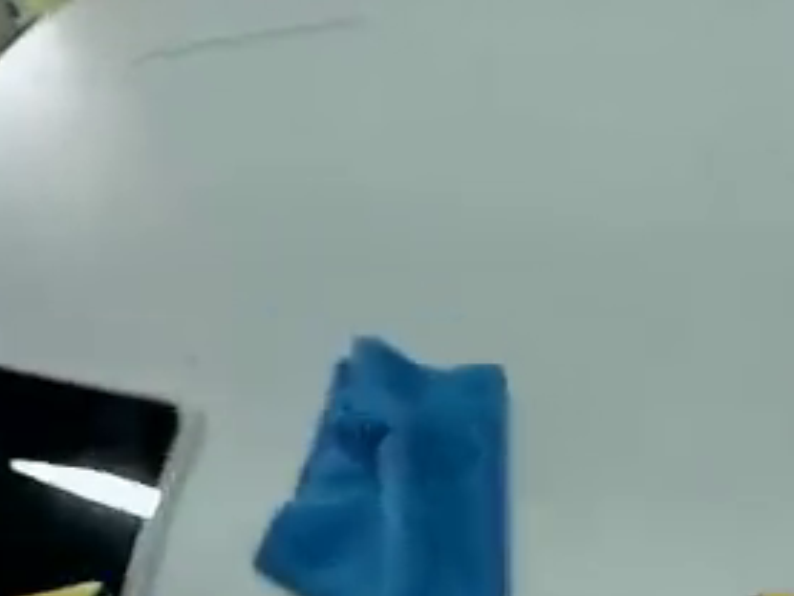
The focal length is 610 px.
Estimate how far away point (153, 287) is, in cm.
33.4
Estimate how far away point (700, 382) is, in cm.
23.1
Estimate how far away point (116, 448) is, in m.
0.268
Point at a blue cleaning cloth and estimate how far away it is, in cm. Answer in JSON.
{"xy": [391, 531], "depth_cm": 21.1}
